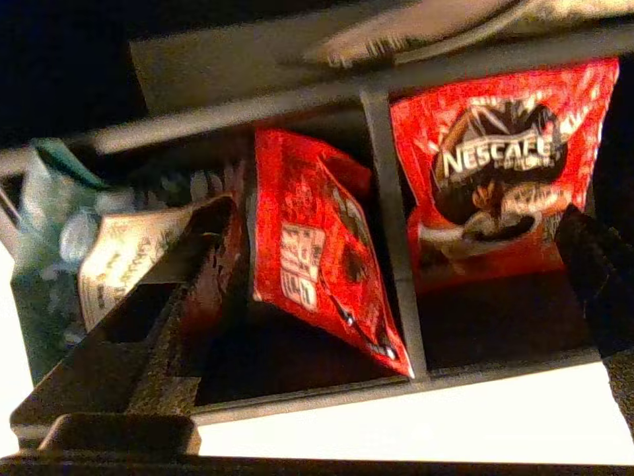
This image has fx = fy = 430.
### What is the true 3D distance from the point at (314, 278) to the point at (459, 116)?
distance from the point at (314, 278) to the point at (459, 116) is roughly 7.3 cm

### How far from the camera would you say the point at (314, 278) is?
The point at (314, 278) appears at a camera distance of 15.2 cm.

### Would the point at (512, 304) be farther from the viewpoint than the point at (557, 97)?
Yes.

### Quick one: depth of the point at (427, 138)?
In this image, the depth of the point at (427, 138) is roughly 13.4 cm.

### What's the depth of the point at (588, 85) in this frame?
The camera sees the point at (588, 85) at a depth of 12.5 cm.

### Depth of the point at (561, 195) from the viewer?
The point at (561, 195) lies at roughly 14.4 cm from the camera.

### Say the depth of the point at (459, 116).
Looking through the camera, the point at (459, 116) is about 13.0 cm away.

